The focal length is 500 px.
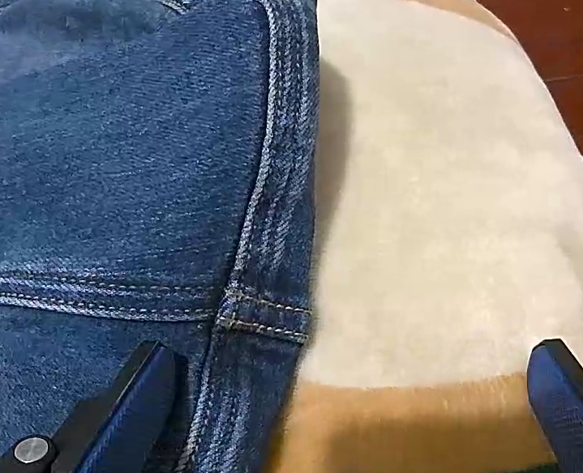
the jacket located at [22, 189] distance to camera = 134 mm
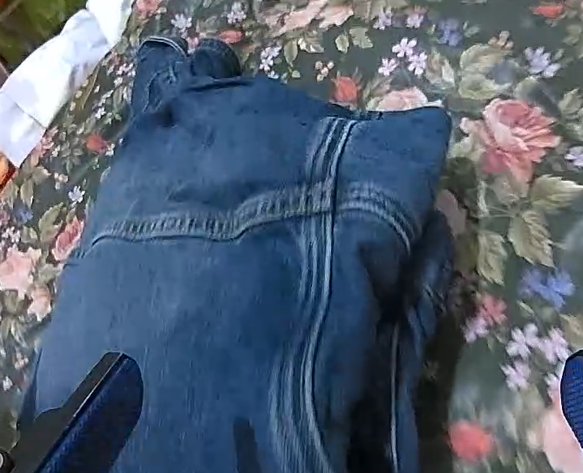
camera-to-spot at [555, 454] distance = 167 mm
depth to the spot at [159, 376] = 192 mm
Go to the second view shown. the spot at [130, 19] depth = 625 mm
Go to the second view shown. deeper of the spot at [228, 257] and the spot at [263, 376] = The spot at [228, 257]
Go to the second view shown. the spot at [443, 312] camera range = 236 mm
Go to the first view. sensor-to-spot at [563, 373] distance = 94 mm
